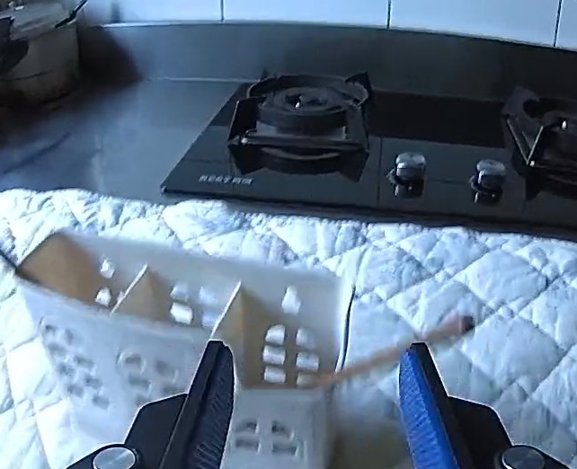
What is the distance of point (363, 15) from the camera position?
3.248ft

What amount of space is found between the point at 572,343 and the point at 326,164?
432mm

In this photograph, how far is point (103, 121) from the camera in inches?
36.35

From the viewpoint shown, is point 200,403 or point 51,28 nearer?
point 200,403

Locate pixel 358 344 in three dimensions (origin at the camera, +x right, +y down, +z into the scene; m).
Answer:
(0.057, 0.091, 0.450)

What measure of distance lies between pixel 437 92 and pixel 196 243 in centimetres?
64.5

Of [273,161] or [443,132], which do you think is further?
[443,132]

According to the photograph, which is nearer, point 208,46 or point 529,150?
point 529,150

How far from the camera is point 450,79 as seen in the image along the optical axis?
99.2cm

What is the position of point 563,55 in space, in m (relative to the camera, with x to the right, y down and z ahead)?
(0.517, -0.338, 0.917)

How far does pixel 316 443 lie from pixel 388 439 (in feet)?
0.29

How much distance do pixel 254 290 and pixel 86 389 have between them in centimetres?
13.0

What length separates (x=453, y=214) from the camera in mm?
660

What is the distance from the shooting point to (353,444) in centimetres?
36.8

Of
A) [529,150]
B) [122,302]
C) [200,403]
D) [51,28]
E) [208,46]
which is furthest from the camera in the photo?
[208,46]

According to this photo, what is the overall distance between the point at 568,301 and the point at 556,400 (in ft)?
0.41

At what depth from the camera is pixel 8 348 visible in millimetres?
443

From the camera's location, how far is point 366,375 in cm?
42.2

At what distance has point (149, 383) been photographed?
29.8cm

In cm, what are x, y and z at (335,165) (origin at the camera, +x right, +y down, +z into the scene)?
(6.5, -9.6, 76.7)

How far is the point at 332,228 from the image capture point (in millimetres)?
587

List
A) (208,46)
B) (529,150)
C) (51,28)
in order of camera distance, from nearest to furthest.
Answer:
1. (529,150)
2. (51,28)
3. (208,46)

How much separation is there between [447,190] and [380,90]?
387 millimetres
